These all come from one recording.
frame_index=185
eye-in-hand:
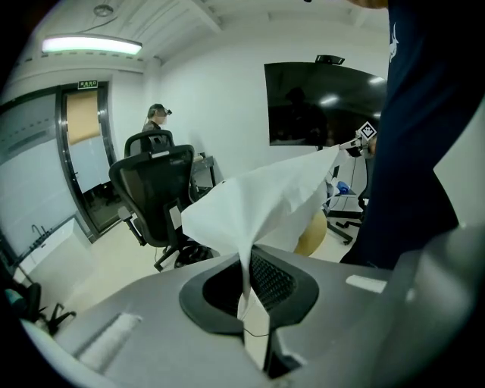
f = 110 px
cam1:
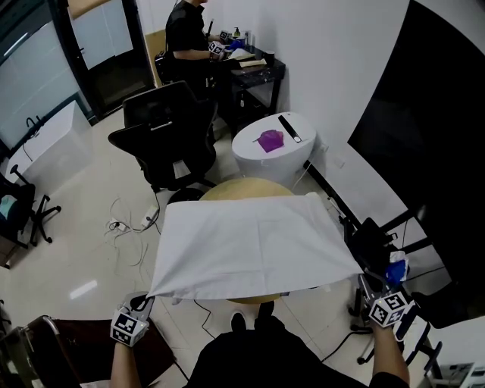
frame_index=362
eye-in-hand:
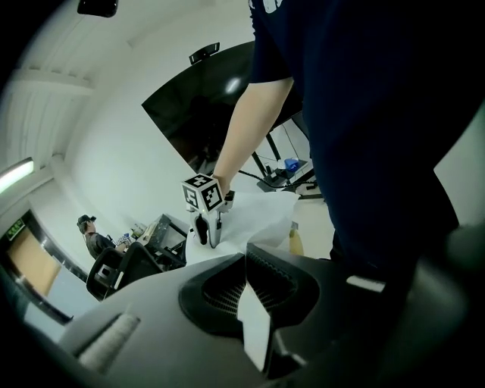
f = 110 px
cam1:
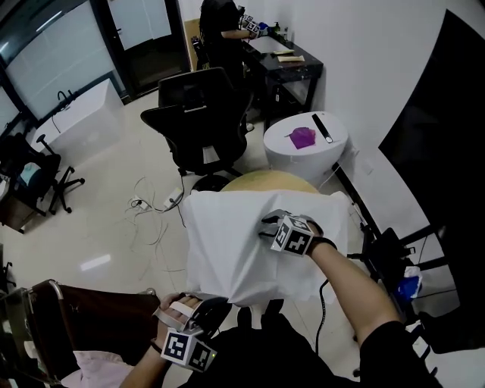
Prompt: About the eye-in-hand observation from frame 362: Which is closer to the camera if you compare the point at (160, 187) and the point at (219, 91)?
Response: The point at (219, 91)

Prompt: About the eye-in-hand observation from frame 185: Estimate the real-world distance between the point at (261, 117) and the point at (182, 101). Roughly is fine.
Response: 52 inches

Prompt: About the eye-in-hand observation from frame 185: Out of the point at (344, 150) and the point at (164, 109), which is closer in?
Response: The point at (344, 150)

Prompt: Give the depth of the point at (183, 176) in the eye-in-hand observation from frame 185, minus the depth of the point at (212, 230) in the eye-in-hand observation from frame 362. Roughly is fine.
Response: 18 inches

